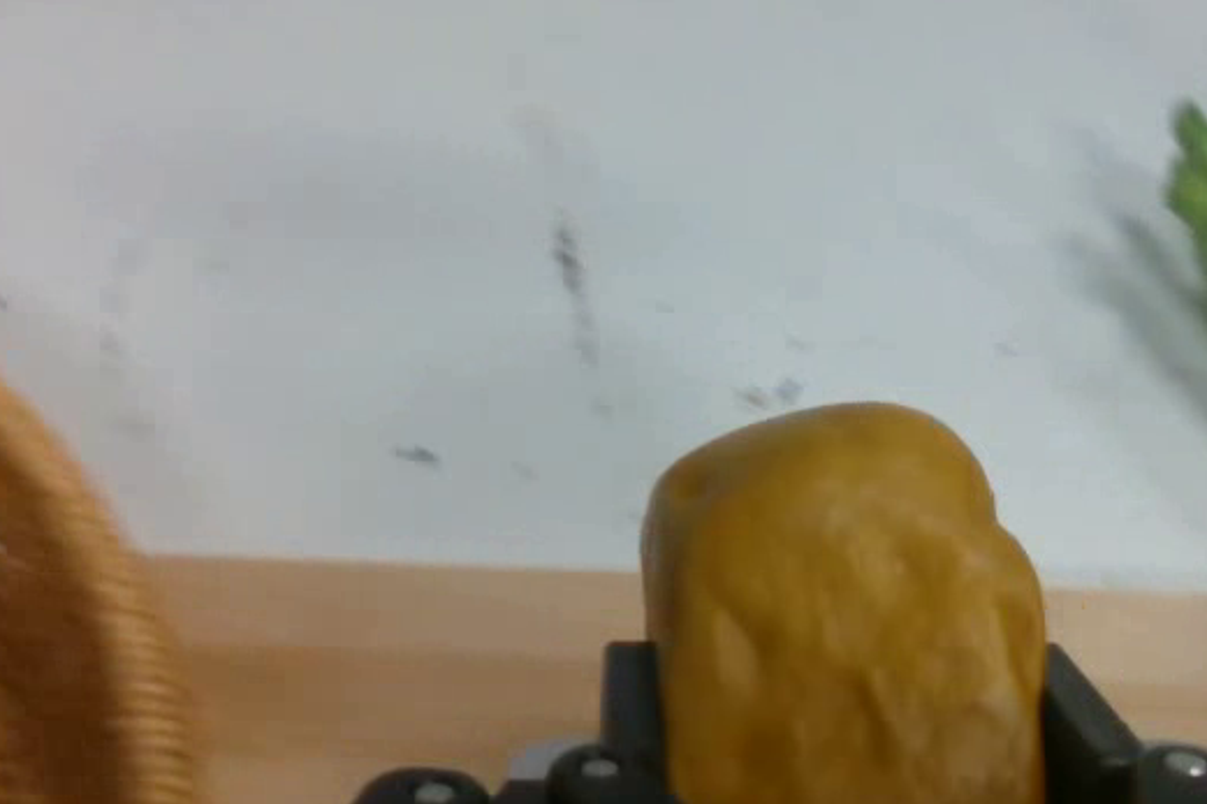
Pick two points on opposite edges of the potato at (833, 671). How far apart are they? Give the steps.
Physical size ~ 4.2 cm
Edges: (662, 683), (1043, 657)
Size in pixels = sqrt((1043 - 662)**2 + (683 - 657)**2) = 382 px
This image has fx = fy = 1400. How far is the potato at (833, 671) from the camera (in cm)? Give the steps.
Depth = focal length * physical size / size in pixels = 1400 * 4.2 / 382 = 15.4 cm
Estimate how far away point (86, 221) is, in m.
0.38
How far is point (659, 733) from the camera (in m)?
0.15
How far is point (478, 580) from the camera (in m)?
0.32
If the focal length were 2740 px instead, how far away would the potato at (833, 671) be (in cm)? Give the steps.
Depth = focal length * physical size / size in pixels = 2740 * 4.2 / 382 = 30.1 cm
